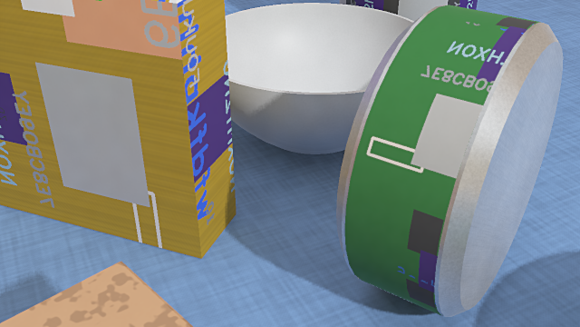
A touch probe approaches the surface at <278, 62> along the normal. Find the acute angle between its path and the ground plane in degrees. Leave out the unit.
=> 39
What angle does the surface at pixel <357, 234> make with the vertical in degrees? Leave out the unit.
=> 5
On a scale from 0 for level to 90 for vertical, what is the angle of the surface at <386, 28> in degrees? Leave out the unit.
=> 77
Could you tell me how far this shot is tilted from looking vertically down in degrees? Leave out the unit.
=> 58
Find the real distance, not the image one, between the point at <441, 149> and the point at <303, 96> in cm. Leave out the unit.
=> 9
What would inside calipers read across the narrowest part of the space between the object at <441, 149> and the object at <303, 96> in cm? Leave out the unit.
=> 2
